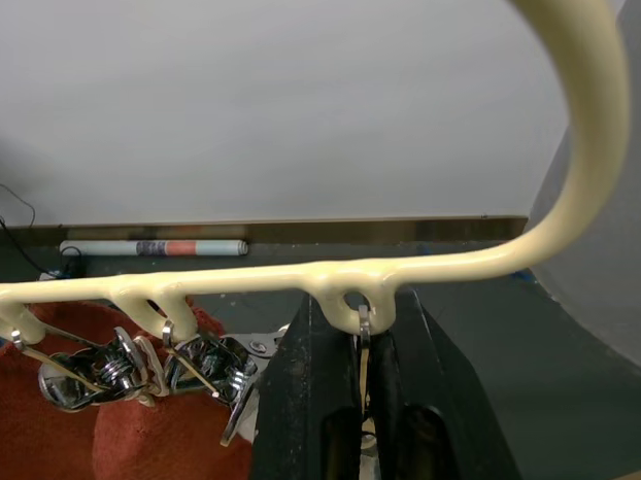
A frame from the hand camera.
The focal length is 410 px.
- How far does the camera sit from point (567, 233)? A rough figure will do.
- 65 mm
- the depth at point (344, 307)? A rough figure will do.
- 72 mm
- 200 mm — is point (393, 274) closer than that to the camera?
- yes
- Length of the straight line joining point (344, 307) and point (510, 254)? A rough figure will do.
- 29 mm
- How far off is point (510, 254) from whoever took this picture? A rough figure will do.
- 66 mm
